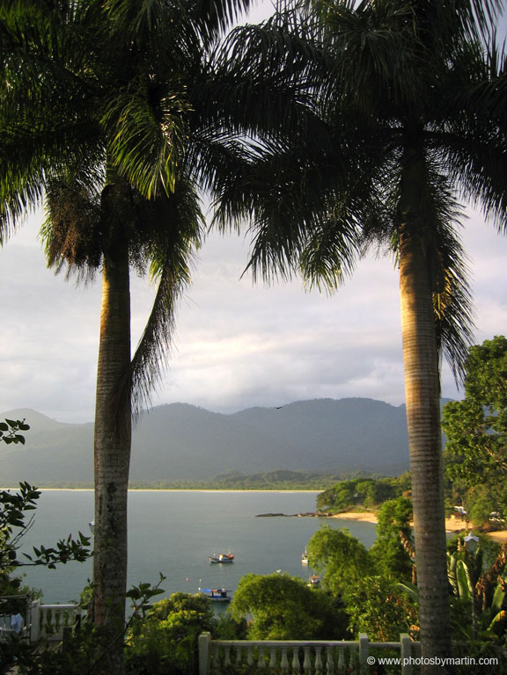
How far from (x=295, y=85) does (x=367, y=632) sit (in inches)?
456

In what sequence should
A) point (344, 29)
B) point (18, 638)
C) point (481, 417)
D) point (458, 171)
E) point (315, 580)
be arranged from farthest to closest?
point (315, 580)
point (481, 417)
point (458, 171)
point (344, 29)
point (18, 638)

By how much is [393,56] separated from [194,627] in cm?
948

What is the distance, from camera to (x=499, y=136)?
7129 mm

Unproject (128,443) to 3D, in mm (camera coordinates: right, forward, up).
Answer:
(-1579, 7535, -1345)

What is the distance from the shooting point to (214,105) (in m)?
7.27

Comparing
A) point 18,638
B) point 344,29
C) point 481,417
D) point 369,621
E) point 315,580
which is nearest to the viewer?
point 18,638

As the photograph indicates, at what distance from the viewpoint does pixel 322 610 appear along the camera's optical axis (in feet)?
63.7

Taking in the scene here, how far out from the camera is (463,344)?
29.2 ft

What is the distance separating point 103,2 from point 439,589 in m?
7.72

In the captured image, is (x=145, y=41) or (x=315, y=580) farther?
(x=315, y=580)

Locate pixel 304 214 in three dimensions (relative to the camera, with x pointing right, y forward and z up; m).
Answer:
(0.63, 7.27, 1.51)

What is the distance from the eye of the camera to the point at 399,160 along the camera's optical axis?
7992 mm

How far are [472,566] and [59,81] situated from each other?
358 inches

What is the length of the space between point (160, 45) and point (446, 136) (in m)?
3.75

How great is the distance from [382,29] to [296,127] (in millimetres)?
1407

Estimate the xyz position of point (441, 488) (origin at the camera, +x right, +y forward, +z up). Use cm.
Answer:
(223, 705, -179)

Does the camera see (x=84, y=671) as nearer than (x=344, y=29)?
Yes

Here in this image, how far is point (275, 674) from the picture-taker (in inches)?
336

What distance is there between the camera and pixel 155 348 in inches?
292

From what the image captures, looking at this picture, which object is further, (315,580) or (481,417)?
(315,580)

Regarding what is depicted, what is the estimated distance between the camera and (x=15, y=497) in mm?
2467

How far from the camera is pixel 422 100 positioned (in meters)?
7.16
